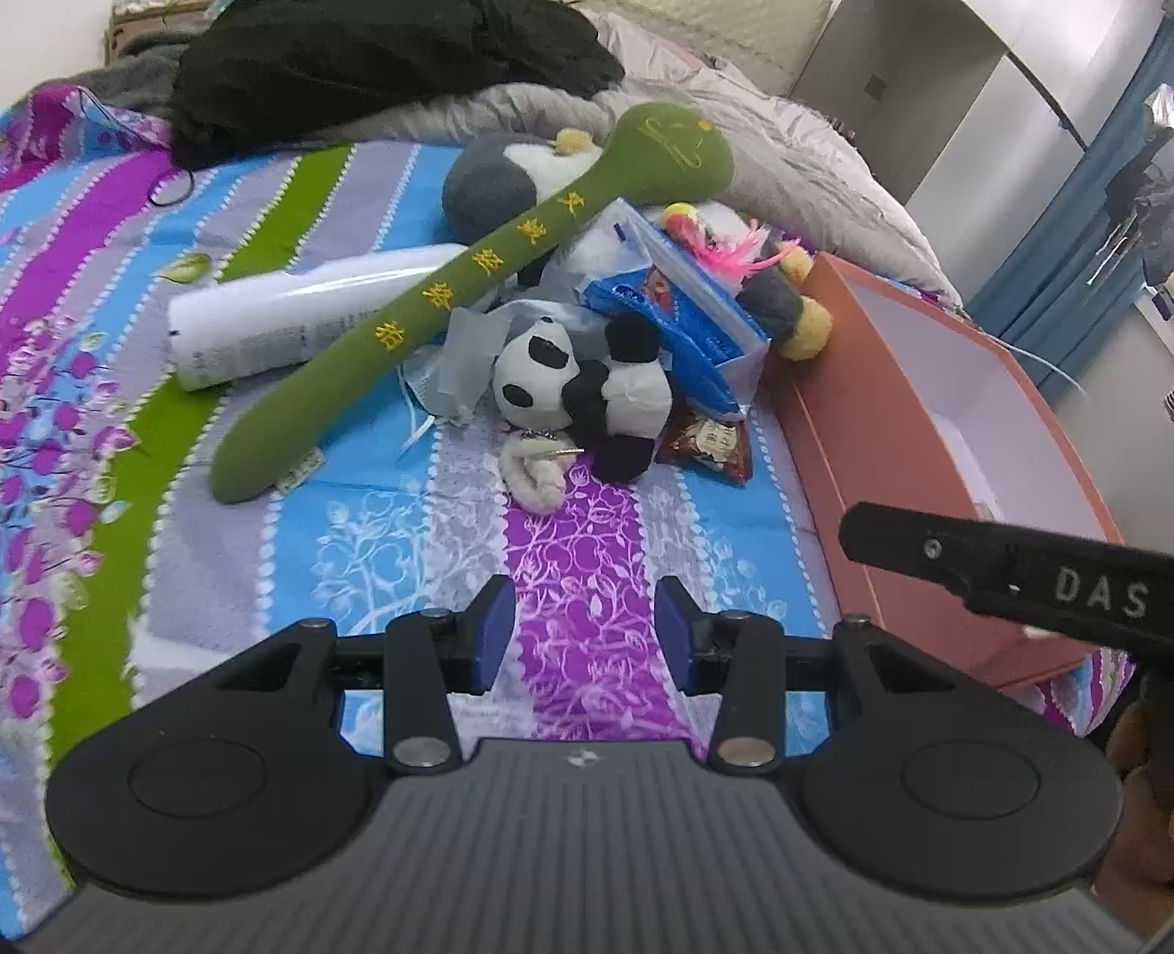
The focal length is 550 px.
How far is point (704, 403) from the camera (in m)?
0.371
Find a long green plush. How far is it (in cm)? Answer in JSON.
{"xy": [662, 153], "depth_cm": 35.8}
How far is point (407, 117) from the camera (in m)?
0.471
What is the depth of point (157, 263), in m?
0.298
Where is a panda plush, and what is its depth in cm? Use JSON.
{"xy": [613, 405], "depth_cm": 31.8}
